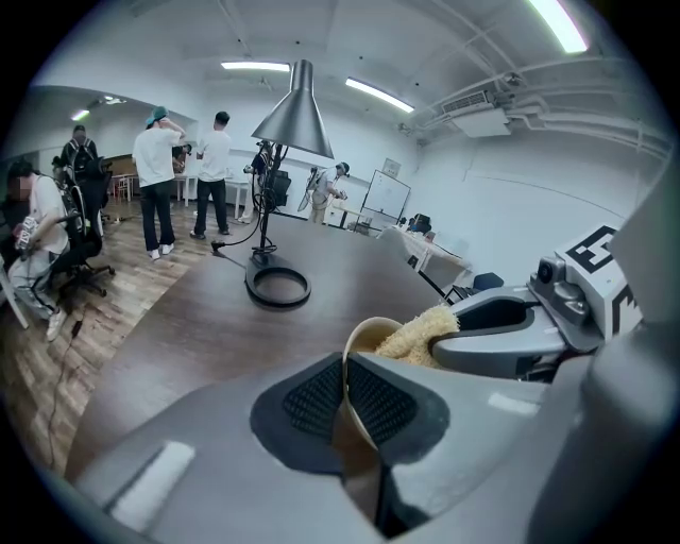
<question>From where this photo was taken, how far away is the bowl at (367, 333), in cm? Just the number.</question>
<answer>14.1</answer>
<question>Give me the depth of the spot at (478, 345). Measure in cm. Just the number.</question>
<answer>8.4</answer>
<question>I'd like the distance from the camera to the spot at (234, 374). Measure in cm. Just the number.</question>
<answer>16.3</answer>
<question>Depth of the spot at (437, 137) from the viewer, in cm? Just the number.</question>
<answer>268.6</answer>
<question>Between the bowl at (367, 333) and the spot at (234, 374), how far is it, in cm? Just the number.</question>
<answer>17.9</answer>
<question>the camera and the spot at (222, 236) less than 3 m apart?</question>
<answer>Yes</answer>
